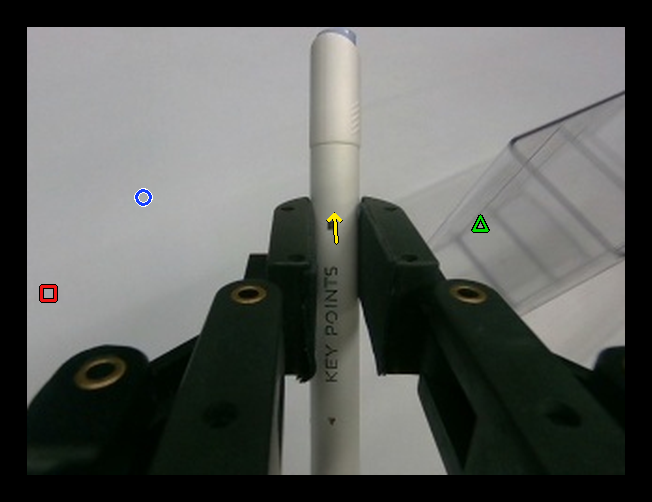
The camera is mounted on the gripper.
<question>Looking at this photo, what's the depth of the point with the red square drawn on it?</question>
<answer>about 19.8 cm</answer>
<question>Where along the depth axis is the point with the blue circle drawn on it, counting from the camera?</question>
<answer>about 23.8 cm</answer>
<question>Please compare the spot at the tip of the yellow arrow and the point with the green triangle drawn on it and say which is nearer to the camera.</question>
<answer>the spot at the tip of the yellow arrow</answer>
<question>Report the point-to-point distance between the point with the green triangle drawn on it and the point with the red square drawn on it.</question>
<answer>about 21.5 cm</answer>
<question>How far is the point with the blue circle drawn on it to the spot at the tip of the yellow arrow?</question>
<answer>about 18.3 cm</answer>
